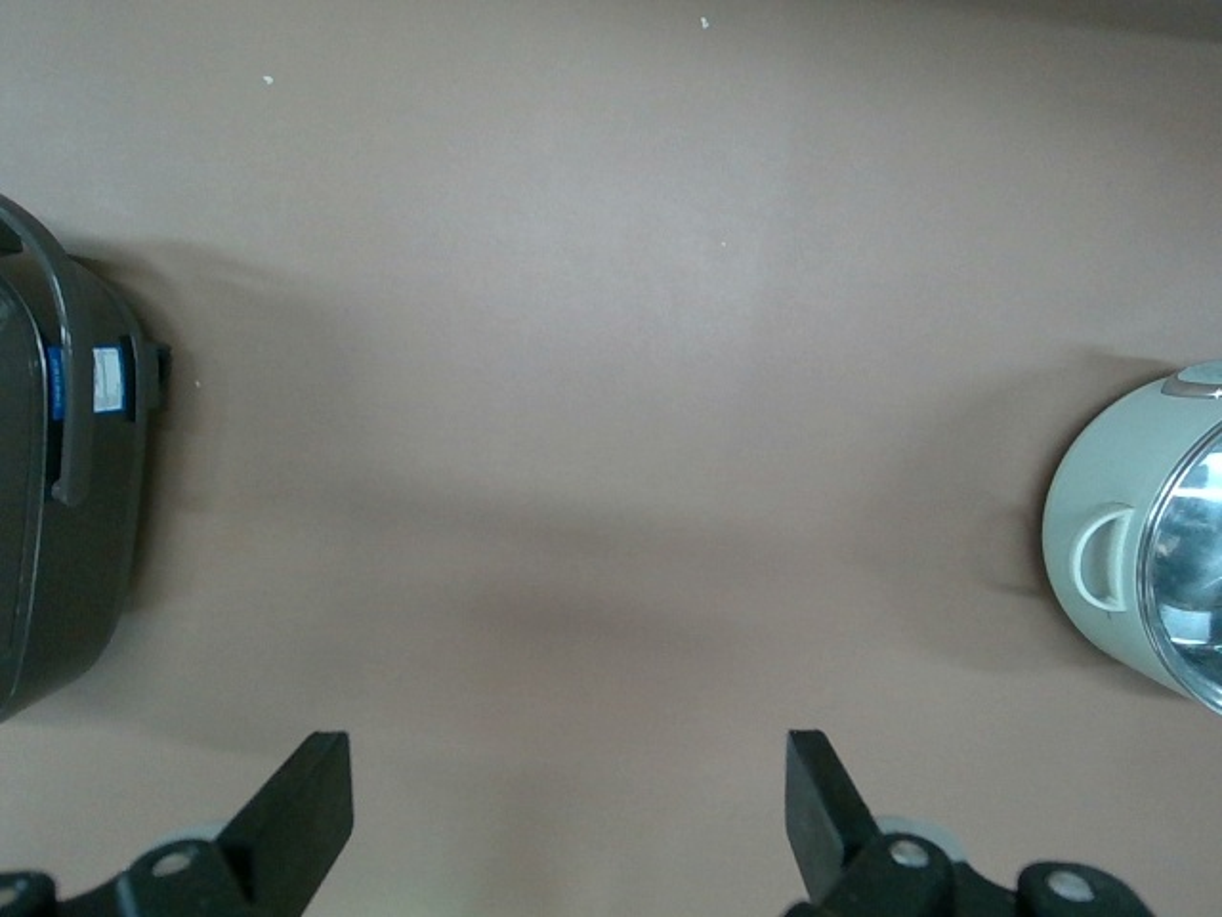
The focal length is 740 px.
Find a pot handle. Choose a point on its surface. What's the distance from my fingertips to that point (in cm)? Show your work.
Where the fingertips would meet: at (570, 746), depth ~ 16.4 cm
Pot handle: at (1110, 524), depth ~ 50.2 cm
Ahead = object depth - fingertip depth = 50.2 - 16.4 = 33.8 cm
Right of the fingertips ~ 34.8 cm
Down from the fingertips ~ -2.3 cm
Total distance = sqrt(ahead**2 + right**2 + down**2) = sqrt(33.8**2 + 34.8**2 + (-2.3)**2) = 48.6 cm
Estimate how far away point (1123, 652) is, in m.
0.55
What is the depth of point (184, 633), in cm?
63.4
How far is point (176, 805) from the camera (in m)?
0.66
